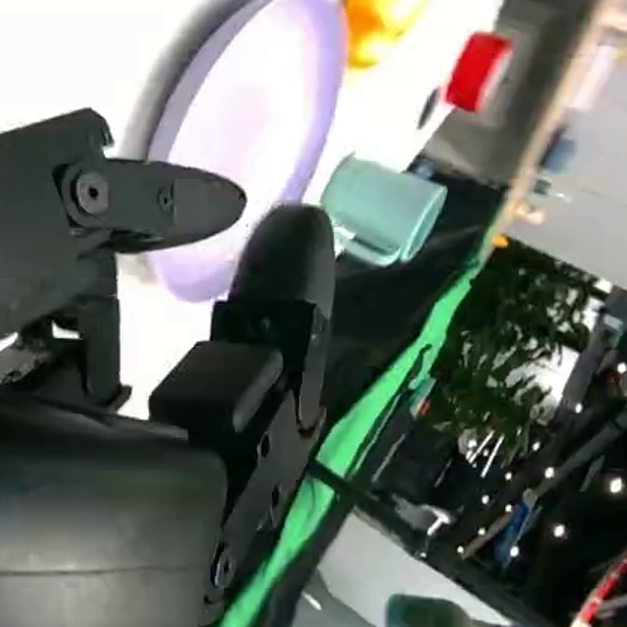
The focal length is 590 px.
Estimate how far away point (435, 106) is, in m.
0.739
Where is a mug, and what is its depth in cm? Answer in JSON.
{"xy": [379, 211], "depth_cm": 53.4}
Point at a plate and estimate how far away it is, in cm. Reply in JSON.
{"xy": [251, 130], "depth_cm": 37.2}
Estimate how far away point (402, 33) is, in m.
0.400
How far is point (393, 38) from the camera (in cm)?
39.7
